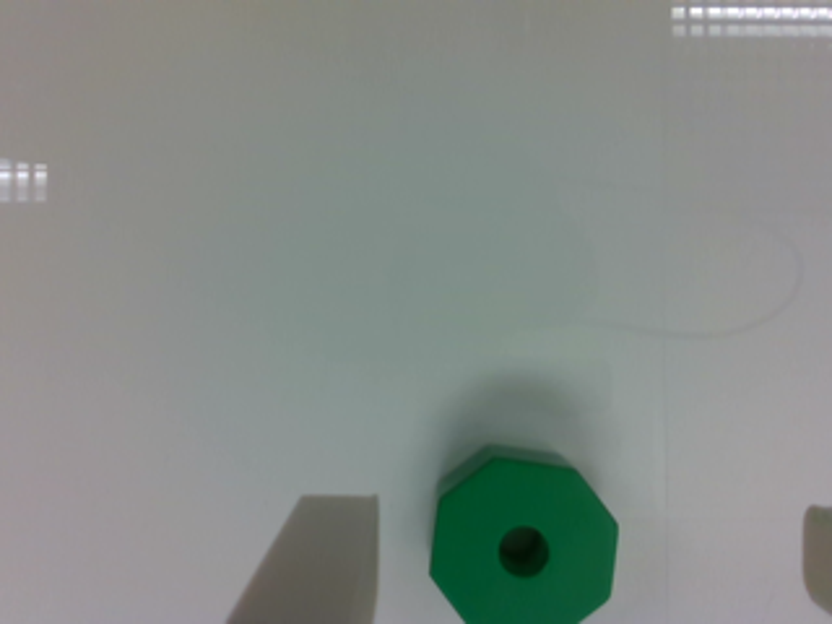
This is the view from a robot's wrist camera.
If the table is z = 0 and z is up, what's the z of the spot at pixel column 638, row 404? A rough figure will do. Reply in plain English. Relative to the table, the height of the spot at pixel column 638, row 404 is 0.00 meters.
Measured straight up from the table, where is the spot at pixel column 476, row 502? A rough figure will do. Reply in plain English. Relative to the table, the height of the spot at pixel column 476, row 502 is 0.03 meters.
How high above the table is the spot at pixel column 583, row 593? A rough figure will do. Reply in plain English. Relative to the table, the height of the spot at pixel column 583, row 593 is 0.03 meters.
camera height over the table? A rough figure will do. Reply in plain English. The lens's height over the table is 0.28 meters.
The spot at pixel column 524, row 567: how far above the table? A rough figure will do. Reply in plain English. Measured up from the table, the spot at pixel column 524, row 567 is at 0.02 meters.
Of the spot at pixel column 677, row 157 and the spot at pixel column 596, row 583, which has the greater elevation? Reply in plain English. The one that's higher is the spot at pixel column 596, row 583.
